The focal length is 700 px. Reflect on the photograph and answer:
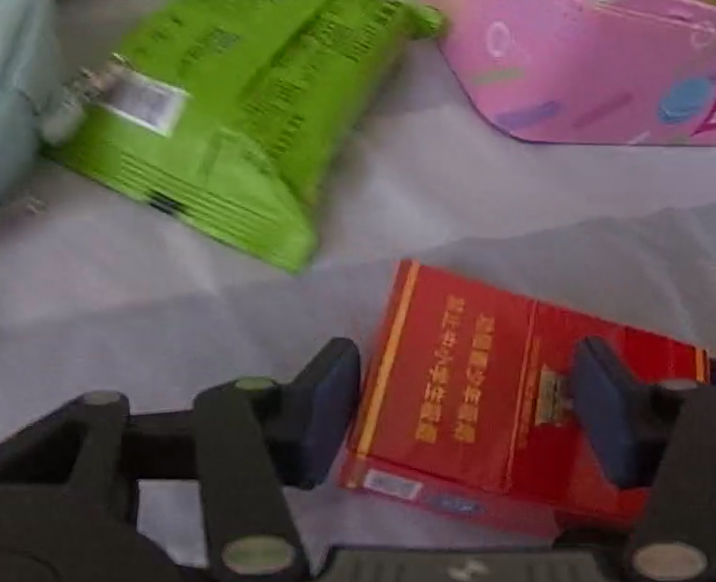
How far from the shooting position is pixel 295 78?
21.2cm

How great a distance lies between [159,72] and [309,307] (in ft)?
0.28

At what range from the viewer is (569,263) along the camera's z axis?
0.22 meters

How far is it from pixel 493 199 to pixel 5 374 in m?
0.16

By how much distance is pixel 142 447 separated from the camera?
0.10m

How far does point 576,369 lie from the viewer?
0.452 feet

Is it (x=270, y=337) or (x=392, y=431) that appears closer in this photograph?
(x=392, y=431)

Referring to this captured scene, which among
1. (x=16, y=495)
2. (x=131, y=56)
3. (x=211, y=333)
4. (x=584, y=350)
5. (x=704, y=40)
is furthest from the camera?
(x=704, y=40)

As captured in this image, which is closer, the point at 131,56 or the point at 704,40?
the point at 131,56

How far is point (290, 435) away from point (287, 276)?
9.3 cm

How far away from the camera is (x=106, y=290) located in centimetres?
17.5

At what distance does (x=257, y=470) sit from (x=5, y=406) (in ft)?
0.32

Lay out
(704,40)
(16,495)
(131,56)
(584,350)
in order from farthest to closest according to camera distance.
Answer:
(704,40), (131,56), (584,350), (16,495)

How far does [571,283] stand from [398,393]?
9.9 centimetres

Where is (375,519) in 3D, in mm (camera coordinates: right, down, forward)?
(3, 53, 157)

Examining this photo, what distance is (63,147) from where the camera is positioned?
0.19 metres

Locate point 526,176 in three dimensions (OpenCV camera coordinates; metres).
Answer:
(0.061, -0.041, 0.245)

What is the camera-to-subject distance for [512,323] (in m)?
0.16

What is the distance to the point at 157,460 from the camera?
97 millimetres

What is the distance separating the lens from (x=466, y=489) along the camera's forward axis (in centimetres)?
13.8

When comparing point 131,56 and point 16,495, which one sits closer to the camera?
point 16,495

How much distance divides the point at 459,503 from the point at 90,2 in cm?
21.9

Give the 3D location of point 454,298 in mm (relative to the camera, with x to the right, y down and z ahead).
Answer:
(22, 2, 160)
